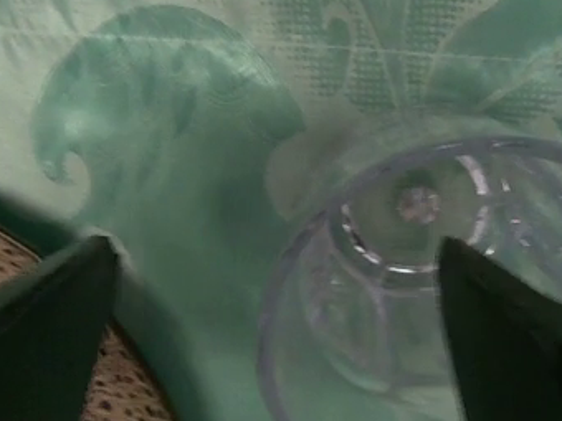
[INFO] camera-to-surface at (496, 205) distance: 19.6 cm
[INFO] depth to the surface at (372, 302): 21.2 cm
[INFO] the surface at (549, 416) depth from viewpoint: 8.2 cm
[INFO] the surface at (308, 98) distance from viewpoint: 19.5 cm
